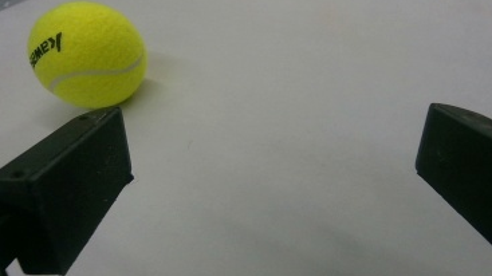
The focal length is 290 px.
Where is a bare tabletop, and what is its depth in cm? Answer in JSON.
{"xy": [303, 60], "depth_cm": 22.3}
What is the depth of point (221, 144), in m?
0.17
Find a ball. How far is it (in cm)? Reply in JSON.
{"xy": [87, 54], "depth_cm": 16.1}
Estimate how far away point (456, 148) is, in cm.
7.5
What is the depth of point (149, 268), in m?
0.12
